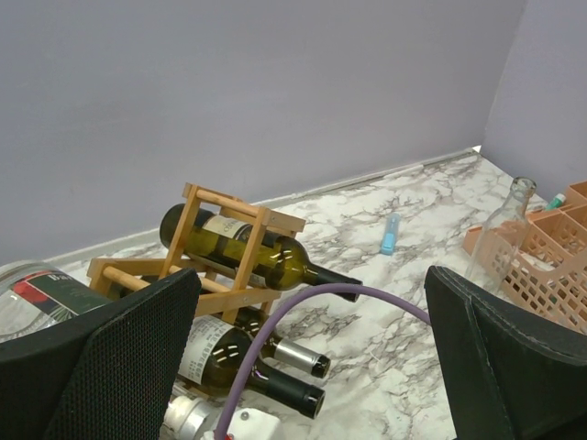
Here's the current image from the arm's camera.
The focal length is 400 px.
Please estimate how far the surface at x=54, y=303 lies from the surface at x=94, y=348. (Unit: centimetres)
~30.6 cm
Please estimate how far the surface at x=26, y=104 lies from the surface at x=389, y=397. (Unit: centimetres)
~67.9 cm
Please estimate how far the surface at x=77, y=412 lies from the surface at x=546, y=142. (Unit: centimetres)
~105.3 cm
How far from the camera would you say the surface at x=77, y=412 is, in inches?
~3.2 in
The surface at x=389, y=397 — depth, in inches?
~21.4 in
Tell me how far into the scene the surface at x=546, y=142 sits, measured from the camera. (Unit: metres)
~0.886 m
